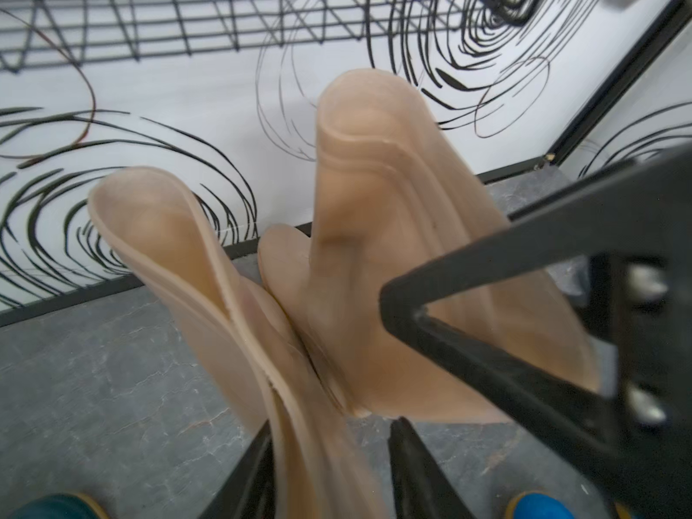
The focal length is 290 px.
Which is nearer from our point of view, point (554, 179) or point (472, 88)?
point (472, 88)

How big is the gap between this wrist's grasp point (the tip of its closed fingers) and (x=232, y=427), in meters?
0.257

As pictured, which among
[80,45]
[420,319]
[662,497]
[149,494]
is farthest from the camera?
[149,494]

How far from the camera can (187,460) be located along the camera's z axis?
277mm

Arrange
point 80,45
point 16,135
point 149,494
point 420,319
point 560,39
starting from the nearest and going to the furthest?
1. point 420,319
2. point 80,45
3. point 16,135
4. point 149,494
5. point 560,39

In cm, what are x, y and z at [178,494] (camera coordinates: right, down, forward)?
(-15.7, 20.6, 26.3)

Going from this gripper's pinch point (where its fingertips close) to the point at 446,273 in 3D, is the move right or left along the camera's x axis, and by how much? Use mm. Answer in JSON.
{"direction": "right", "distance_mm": 30}

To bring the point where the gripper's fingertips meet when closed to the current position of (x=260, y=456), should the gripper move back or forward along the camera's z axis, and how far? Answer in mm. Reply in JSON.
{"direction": "back", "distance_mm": 22}

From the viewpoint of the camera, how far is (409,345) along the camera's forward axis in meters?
0.095

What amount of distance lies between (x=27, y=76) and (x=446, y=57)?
0.397 metres

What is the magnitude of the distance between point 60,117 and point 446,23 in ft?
1.244

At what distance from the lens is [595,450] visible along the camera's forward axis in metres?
0.061

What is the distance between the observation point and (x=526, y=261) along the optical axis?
0.065 meters

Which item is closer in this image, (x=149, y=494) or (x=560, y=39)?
(x=149, y=494)

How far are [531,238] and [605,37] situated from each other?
57.1 cm

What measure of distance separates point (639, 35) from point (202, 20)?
614 mm

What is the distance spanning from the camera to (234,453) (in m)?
0.285

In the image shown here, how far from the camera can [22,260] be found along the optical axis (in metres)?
0.314

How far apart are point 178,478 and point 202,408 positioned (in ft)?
0.190

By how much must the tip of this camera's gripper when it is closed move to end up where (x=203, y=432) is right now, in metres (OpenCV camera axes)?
(-0.143, 0.114, 0.196)

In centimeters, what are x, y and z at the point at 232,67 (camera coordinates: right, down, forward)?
(-10.5, -16.6, 26.6)

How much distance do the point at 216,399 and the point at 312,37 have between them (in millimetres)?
355

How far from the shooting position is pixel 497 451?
1.038 ft

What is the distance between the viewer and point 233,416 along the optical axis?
11.83 inches

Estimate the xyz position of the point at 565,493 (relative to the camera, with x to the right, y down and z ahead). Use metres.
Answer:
(0.227, 0.227, 0.305)

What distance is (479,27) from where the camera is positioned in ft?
1.107

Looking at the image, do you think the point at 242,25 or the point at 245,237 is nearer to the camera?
the point at 242,25
